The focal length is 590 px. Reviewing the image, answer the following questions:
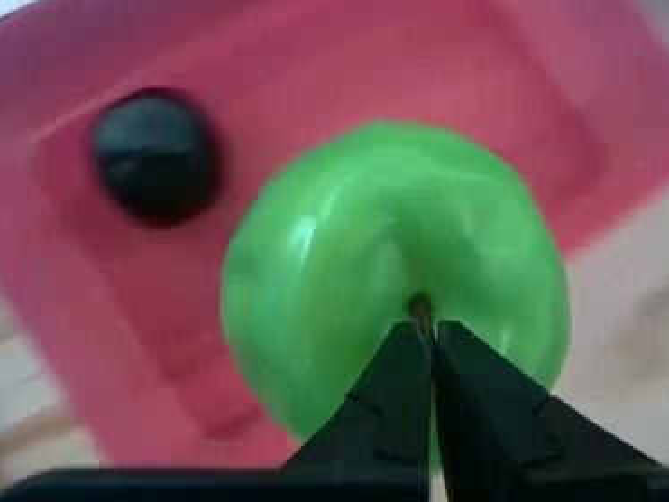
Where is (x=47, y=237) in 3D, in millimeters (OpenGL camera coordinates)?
(-126, 6, -266)

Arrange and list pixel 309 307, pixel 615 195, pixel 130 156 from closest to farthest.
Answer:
pixel 309 307 → pixel 130 156 → pixel 615 195

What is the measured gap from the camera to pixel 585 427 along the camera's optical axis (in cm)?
6.5

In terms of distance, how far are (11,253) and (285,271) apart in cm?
16.3

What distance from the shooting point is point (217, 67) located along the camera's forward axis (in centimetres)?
27.9

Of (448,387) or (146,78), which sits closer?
(448,387)

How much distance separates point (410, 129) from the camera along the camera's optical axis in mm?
122

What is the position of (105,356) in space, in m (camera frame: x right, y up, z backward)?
(-0.094, -0.044, -0.249)

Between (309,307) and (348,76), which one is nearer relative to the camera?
(309,307)

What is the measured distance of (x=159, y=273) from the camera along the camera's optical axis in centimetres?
27.4

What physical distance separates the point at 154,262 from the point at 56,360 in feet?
0.230

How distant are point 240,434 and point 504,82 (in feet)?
0.678

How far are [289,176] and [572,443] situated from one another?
7.8cm

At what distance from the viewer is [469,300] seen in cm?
11.2

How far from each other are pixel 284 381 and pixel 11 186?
8.02 inches

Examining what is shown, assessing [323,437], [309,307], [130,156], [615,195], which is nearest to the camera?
[323,437]

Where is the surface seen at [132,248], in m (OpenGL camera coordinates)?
(-0.092, 0.001, -0.275)

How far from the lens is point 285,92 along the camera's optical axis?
0.912 ft

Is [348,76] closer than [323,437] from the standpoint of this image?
No

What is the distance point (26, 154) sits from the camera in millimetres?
272

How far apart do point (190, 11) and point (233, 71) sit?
0.032 metres

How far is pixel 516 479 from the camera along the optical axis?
0.059m

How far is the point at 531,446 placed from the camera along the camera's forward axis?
6.2 centimetres
